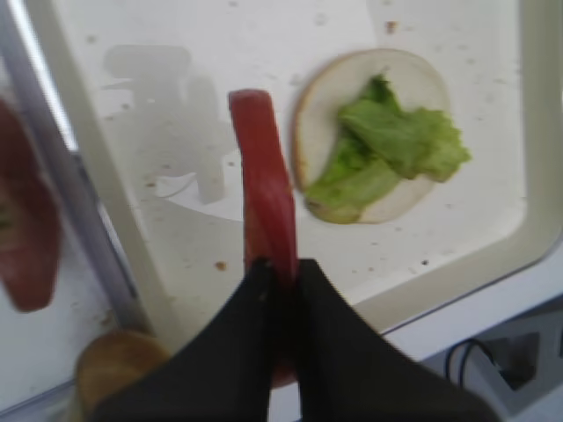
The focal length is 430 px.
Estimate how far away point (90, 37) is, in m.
0.194
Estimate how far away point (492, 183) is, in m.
0.278
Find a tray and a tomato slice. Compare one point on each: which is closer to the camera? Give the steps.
Tray: pixel (145, 72), depth ≈ 20.4 cm
Tomato slice: pixel (268, 195), depth ≈ 10.7 cm
Comparison: 10.7 < 20.4
Closer to the camera: tomato slice
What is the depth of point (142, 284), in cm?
23.1
